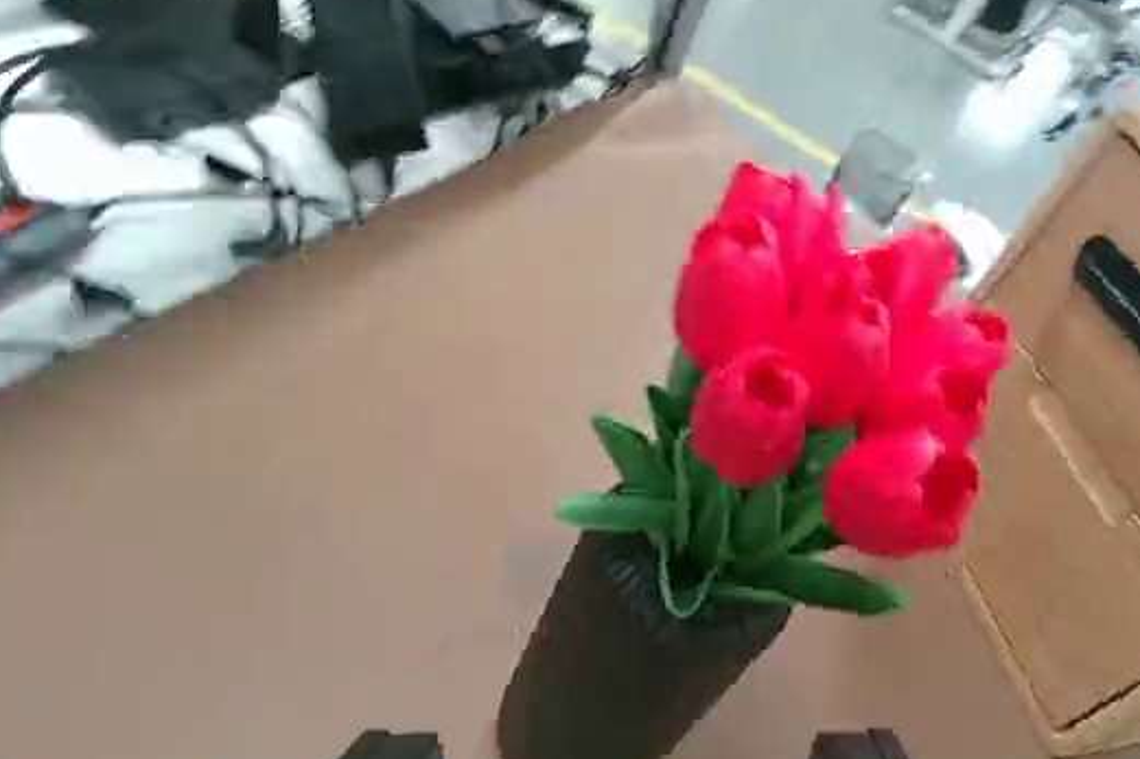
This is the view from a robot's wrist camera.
Estimate the tulip at (753,399)'s real width, not how big it looks in the image.
Approximately 3.1 cm.

